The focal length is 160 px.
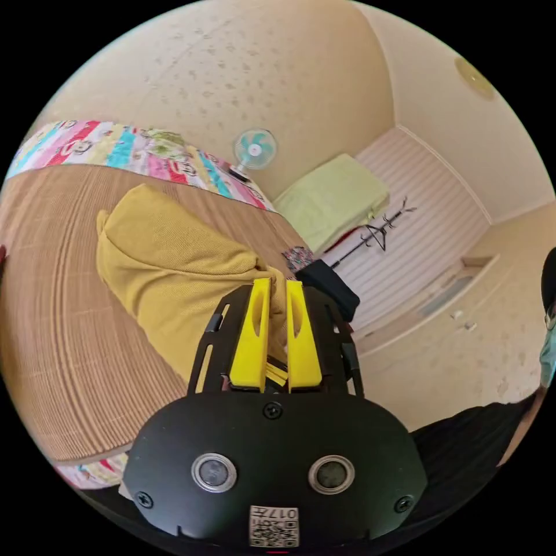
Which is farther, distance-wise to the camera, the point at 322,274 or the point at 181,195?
the point at 322,274

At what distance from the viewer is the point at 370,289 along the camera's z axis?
2.303m

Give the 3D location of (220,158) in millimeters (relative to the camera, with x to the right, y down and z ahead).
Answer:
(-567, -1189, 1228)

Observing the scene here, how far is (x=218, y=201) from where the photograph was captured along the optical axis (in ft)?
2.452

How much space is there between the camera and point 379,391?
2.850 ft

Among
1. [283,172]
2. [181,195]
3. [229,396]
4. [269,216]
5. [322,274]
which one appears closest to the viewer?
[229,396]

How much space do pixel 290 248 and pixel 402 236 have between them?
2.065 meters

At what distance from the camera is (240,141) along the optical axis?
103.3cm

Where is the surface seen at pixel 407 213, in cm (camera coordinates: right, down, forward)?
(193.1, -106.1, 190.2)

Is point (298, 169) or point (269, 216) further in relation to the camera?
point (298, 169)

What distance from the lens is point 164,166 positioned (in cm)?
58.7

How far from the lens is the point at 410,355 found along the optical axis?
959 millimetres

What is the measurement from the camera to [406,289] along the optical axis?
2.037m

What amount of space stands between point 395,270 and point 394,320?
74.3 centimetres

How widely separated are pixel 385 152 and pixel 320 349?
3.438 m

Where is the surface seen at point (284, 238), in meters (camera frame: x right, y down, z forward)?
(0.028, -0.297, 1.057)

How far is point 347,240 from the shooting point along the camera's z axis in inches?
90.23

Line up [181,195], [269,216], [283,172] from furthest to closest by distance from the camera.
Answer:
[283,172]
[269,216]
[181,195]

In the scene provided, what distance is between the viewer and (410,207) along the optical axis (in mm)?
1871

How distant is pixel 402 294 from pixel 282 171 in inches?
95.66

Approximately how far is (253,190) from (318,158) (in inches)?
51.93

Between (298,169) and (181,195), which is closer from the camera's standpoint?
(181,195)

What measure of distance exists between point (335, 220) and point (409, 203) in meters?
1.377
